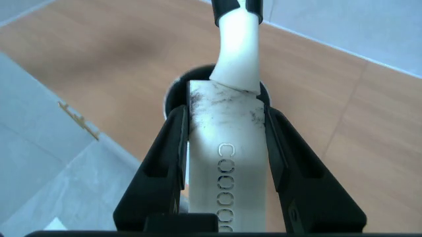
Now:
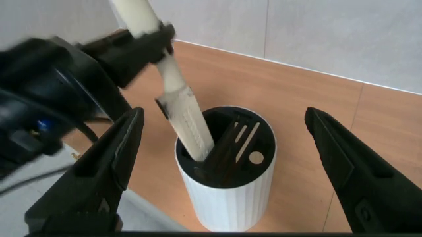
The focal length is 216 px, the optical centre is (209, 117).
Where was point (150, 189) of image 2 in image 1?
[136, 144]
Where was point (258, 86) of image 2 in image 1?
[258, 52]
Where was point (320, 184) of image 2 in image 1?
hidden
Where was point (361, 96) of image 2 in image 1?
[363, 74]
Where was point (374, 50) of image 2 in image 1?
[387, 25]
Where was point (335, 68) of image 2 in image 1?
[341, 42]
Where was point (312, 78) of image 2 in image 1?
[316, 49]
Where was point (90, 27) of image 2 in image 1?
out of view
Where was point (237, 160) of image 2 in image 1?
hidden
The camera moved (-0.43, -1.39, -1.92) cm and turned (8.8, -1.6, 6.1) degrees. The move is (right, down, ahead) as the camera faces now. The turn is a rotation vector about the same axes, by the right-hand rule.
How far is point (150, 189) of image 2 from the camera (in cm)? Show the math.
Match in image 1: (136, 144)
Lens distortion: small
With the camera's turn undone = (136, 144) rotated by (-8.8, 1.6, -6.1) degrees = (145, 186)
Disparity in x = 145 - 150 = -5 px, too small to triangulate
Estimated depth ≈ 50.7 cm
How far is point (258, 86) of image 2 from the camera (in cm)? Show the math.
Match in image 1: (258, 52)
Lens distortion: small
With the camera's turn undone = (258, 52) rotated by (-8.8, 1.6, -6.1) degrees = (257, 82)
Disparity in y = 82 - 86 = -4 px, too small to triangulate
Estimated depth ≈ 73.4 cm
